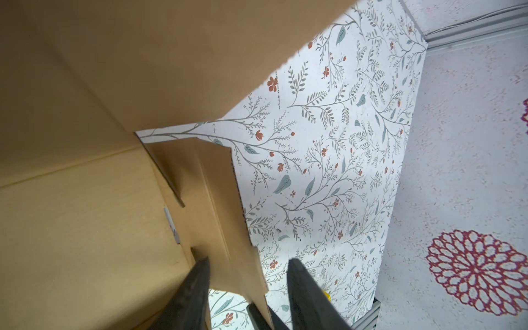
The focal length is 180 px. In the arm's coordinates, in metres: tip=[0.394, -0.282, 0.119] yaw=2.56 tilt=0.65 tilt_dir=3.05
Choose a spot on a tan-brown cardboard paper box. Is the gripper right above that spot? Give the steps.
Tan-brown cardboard paper box: at (90, 217)
Where the gripper would land: (189, 199)
Offset right in the picture ~ -0.075 m
Offset up in the picture ~ 0.003 m
Picture right, in the arm's axes = (cos(yaw), sin(yaw)) = (cos(2.56), sin(2.56)) = (-0.836, 0.549)
Picture up, in the arm's axes = (-sin(yaw), cos(yaw)) = (-0.549, -0.836)
Move = offset right * picture right + offset up * picture up = -0.075 * (-0.836, 0.549) + 0.003 * (-0.549, -0.836) = (0.061, -0.044) m
New position = tip + move = (0.394, -0.282) + (0.061, -0.044) = (0.455, -0.326) m
Length of the move = sqrt(0.061**2 + (-0.044)**2) = 0.075 m
Lined up (within 0.02 m)? 0.075 >= 0.02, so no
